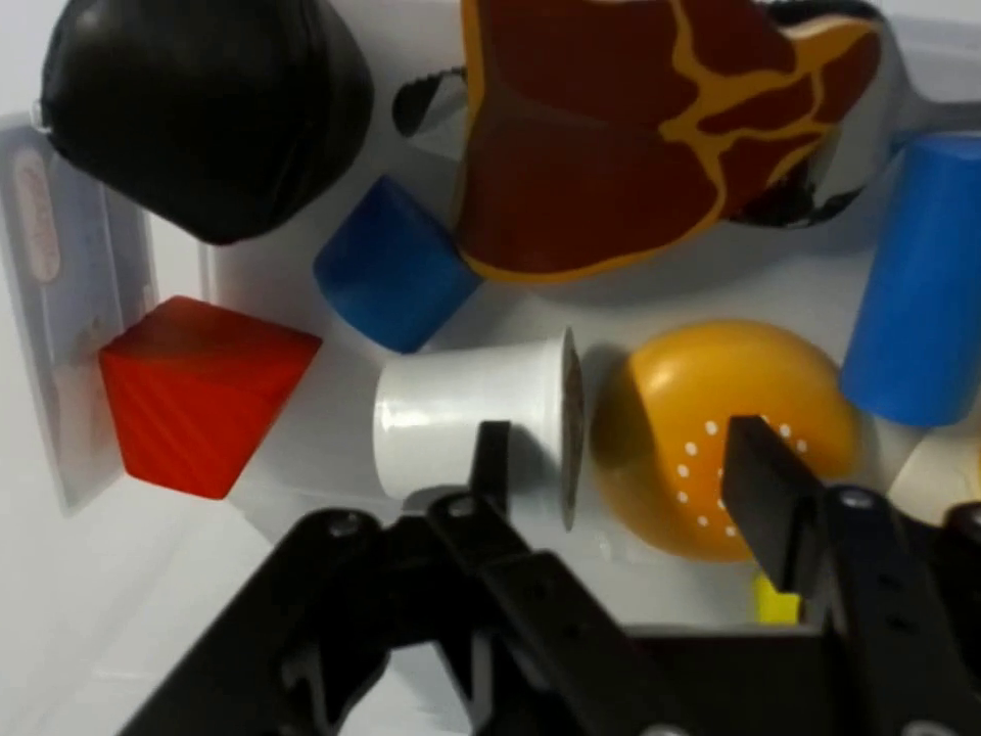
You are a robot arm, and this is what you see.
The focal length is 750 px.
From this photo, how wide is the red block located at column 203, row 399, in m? 0.040
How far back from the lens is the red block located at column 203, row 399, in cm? 16.7
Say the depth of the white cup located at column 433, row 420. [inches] 6.7
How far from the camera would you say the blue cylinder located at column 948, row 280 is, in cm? 15.5
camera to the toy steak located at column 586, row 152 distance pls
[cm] 15.8
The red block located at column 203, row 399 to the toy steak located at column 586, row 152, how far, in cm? 9.9
